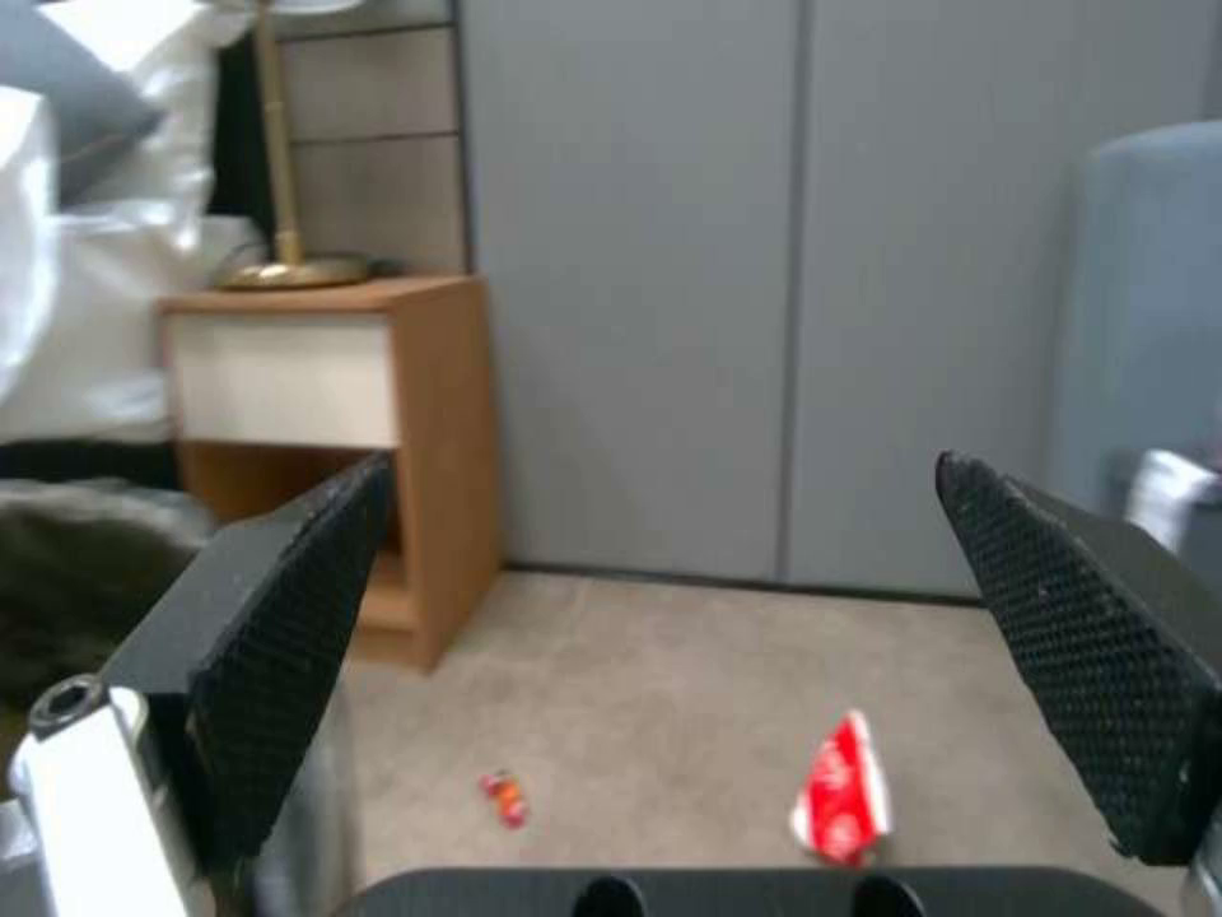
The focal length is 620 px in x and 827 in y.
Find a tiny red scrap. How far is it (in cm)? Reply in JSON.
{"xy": [503, 799], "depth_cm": 77.0}
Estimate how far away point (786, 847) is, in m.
0.699
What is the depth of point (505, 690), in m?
0.959
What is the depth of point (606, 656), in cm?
103.6
